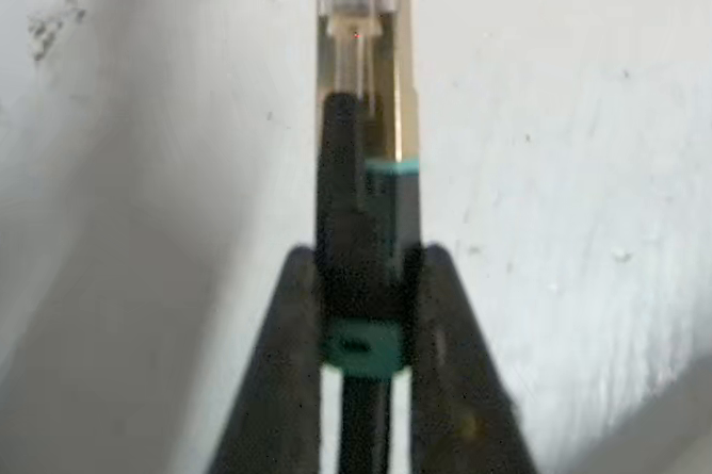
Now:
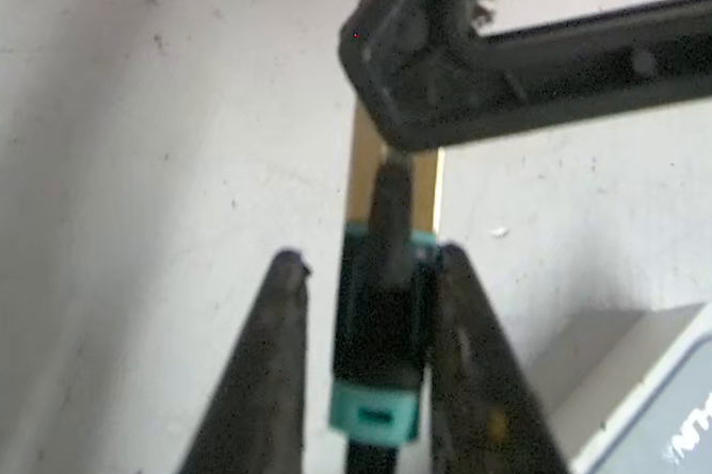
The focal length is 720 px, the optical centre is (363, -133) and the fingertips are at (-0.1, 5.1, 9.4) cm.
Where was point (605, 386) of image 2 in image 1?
out of view
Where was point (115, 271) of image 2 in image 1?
[211, 233]
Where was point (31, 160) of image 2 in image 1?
[125, 97]
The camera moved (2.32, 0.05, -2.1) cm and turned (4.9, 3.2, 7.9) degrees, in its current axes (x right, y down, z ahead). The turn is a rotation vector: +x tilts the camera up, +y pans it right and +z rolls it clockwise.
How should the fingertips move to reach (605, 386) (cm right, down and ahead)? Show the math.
Match in image 1: out of view, so can't triangulate
Depth by eye ≈ 13.5 cm
Right of the camera ≈ 4.6 cm
Down from the camera ≈ 9.1 cm
Offset = (right, down, depth) - fingertips = (4.6, 9.1, 13.5) - (-0.1, 5.1, 9.4) = (4.7, 4.0, 4.1) cm
Between the fingers? no
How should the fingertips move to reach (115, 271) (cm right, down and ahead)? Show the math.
Match in image 1: (211, 233)
Lens distortion: small
With the camera's turn undone = (211, 233) rotated by (-4.9, -3.2, -7.9) degrees = (219, 341)
Parallax in x = 219 - 115 = 104 px
Pixels from centre = 219 - 363 = -144 px
Depth = (focal length · move right - pixels from centre · move ahead) / parallax = (720 · 2.32 - (-144) · (-2.1)) / 104 = (1670.4 - 302.4) / 104 = 1368 / 104 = 13.2 cm
Right of the camera ≈ -4.6 cm
Down from the camera ≈ 7.0 cm
Offset = (right, down, depth) - fingertips = (-4.6, 7.0, 13.2) - (-0.1, 5.1, 9.4) = (-4.5, 1.9, 3.8) cm
Between the fingers? no
